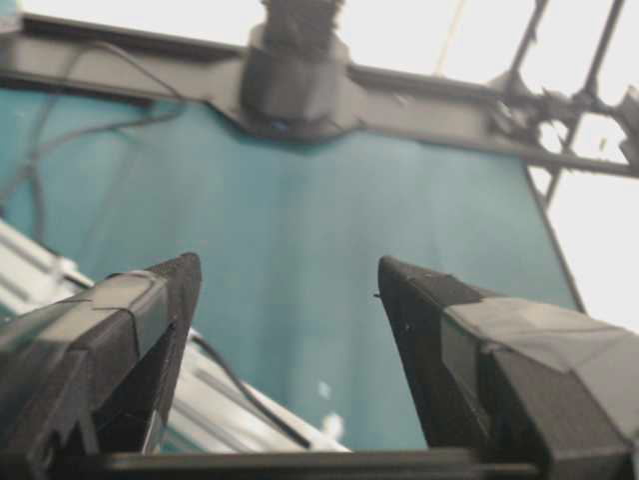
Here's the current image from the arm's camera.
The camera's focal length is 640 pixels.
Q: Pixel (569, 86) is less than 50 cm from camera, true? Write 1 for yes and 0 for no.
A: 0
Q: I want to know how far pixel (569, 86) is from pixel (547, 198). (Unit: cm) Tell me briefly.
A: Straight-line distance, pixel (569, 86) to pixel (547, 198): 19.2 cm.
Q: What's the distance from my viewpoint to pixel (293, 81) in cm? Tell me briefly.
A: Looking through the camera, pixel (293, 81) is about 72.2 cm away.
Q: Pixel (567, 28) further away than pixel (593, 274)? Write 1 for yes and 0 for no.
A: 1
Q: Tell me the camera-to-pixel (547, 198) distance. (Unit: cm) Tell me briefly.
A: The distance from the camera to pixel (547, 198) is 76.5 cm.
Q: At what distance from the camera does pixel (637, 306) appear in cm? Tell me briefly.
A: The camera sees pixel (637, 306) at a depth of 63.7 cm.
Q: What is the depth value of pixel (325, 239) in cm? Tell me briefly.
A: Pixel (325, 239) lies at roughly 63.6 cm from the camera.
